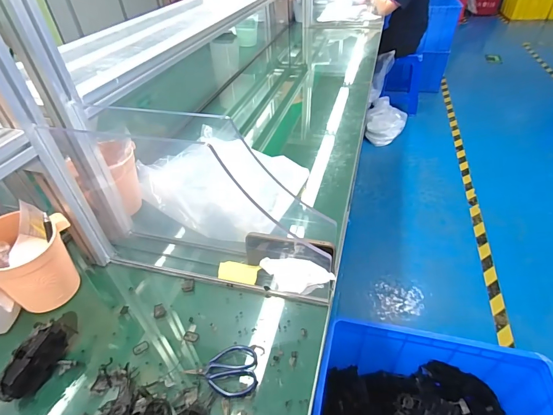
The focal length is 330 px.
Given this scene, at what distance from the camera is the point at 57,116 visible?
22.35 inches

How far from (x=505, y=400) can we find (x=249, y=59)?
2074mm

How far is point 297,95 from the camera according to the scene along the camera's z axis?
8.288ft

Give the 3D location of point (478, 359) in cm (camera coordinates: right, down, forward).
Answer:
(62.3, 46.8, 102.3)

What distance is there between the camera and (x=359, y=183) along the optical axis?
2.258m

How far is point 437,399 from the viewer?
1.036m

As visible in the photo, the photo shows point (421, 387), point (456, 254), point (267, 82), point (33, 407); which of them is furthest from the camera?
point (267, 82)

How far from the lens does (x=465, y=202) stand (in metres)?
2.125

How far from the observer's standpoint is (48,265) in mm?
553

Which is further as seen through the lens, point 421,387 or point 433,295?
point 433,295

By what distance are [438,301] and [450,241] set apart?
0.429 metres

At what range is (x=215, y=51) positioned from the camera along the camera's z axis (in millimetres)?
2421

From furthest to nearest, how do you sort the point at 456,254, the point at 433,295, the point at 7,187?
the point at 456,254
the point at 433,295
the point at 7,187

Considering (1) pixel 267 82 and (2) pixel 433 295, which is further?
(1) pixel 267 82

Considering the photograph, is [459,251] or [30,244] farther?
[459,251]

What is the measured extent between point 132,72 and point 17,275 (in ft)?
1.461

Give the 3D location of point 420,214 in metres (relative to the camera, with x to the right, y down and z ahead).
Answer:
(0.860, 0.039, 1.983)

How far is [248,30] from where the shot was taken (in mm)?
1988

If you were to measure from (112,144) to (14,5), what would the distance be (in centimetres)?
34.9

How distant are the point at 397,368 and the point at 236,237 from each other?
80.3 centimetres

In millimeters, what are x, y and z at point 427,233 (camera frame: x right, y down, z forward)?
(842, 147, 1849)

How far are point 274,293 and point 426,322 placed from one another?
1.083 meters

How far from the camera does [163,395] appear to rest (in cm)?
48.5
